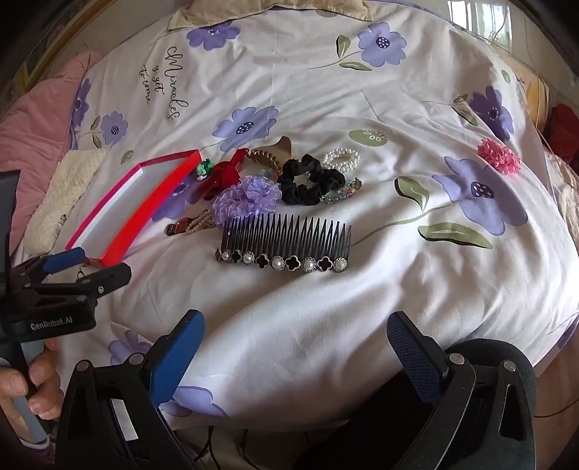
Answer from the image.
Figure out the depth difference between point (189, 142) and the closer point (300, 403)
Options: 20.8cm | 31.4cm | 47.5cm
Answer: 31.4cm
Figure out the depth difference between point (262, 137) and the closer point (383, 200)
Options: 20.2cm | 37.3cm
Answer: 20.2cm
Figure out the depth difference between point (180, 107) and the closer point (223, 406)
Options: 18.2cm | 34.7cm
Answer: 34.7cm
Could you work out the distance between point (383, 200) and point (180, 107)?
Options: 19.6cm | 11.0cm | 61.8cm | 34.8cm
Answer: 61.8cm
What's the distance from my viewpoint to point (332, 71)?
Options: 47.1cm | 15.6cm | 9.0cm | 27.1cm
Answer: 47.1cm
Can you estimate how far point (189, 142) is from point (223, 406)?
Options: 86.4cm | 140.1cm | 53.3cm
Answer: 53.3cm
